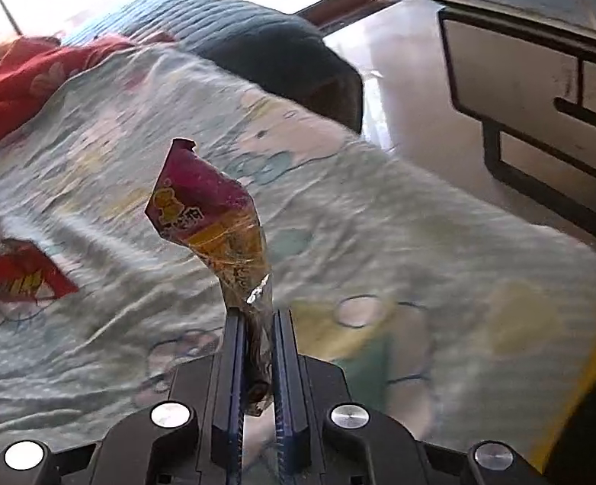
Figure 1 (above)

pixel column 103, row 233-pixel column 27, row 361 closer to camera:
pixel column 27, row 361
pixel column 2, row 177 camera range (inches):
16
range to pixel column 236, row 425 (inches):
3
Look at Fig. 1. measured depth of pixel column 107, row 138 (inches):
15
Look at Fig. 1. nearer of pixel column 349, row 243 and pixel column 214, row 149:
pixel column 349, row 243
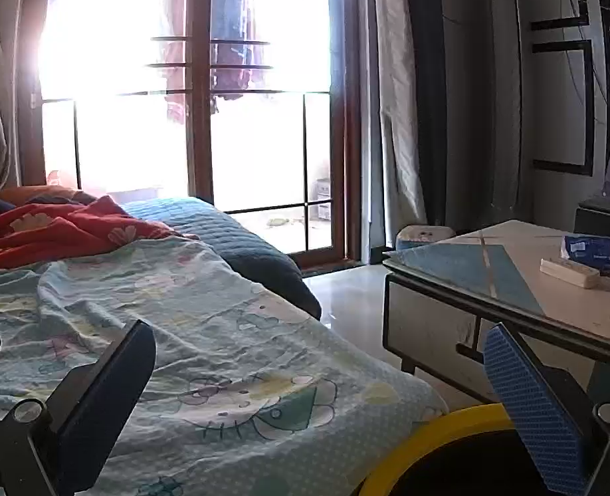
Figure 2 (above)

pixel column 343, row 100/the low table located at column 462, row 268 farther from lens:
pixel column 343, row 100
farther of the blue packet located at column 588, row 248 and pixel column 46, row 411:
blue packet located at column 588, row 248
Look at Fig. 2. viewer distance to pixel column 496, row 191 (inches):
87
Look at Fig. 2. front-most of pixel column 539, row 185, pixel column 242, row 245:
pixel column 242, row 245
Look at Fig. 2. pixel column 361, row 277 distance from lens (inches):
86
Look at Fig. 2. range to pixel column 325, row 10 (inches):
79
